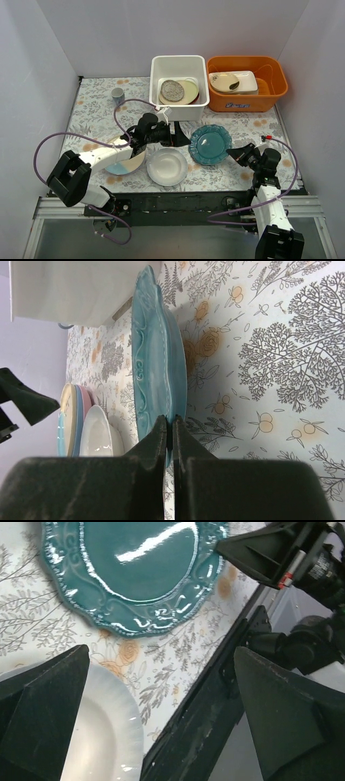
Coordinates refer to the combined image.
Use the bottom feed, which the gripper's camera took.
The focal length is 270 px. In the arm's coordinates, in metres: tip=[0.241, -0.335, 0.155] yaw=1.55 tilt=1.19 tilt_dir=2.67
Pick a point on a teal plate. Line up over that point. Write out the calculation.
Teal plate: at (135, 542)
Where the gripper would land: (53, 651)
Error right in the image ≈ 0.065 m
Error up in the image ≈ 0.110 m
Image right, in the arm's axes = (cos(yaw), sin(yaw)) = (cos(1.55), sin(1.55)) = (0.021, 1.000)
Image up, in the arm's axes = (-sin(yaw), cos(yaw)) = (-1.000, 0.021)
Move = error right × image right + error up × image up = 0.065 × (0.021, 1.000) + 0.110 × (-1.000, 0.021) = (-0.109, 0.067) m
New position = tip + move = (0.241, -0.335) + (-0.109, 0.067) = (0.132, -0.268) m
Length of the move = √((-0.109)² + 0.067²) = 0.128 m
Lined up to begin with (within 0.02 m)? 0.128 ≥ 0.02, so no
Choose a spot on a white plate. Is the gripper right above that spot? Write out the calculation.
White plate: at (97, 733)
Where the gripper would land: (53, 651)
Error right in the image ≈ 0.038 m
Error up in the image ≈ -0.076 m
Image right, in the arm's axes = (cos(yaw), sin(yaw)) = (cos(1.55), sin(1.55)) = (0.021, 1.000)
Image up, in the arm's axes = (-sin(yaw), cos(yaw)) = (-1.000, 0.021)
Move = error right × image right + error up × image up = 0.038 × (0.021, 1.000) + (-0.076) × (-1.000, 0.021) = (0.077, 0.036) m
New position = tip + move = (0.241, -0.335) + (0.077, 0.036) = (0.318, -0.299) m
Length of the move = √(0.077² + 0.036²) = 0.085 m
Lined up (within 0.02 m)? 0.085 ≥ 0.02, so no
